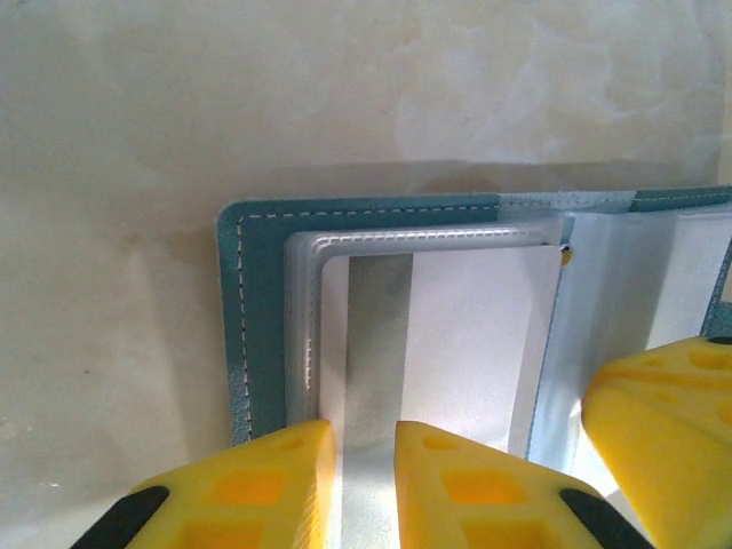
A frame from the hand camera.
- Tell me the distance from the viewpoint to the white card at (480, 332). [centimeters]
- 9.9 centimeters.
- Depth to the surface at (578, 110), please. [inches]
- About 4.4 inches from the camera.
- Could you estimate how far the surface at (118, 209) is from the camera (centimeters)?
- That's 7.6 centimeters.
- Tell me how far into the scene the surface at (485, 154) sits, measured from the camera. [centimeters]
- Roughly 10.4 centimeters from the viewpoint.
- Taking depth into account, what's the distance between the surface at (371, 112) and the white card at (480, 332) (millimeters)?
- approx 52 millimeters
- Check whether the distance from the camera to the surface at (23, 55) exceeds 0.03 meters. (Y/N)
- Y
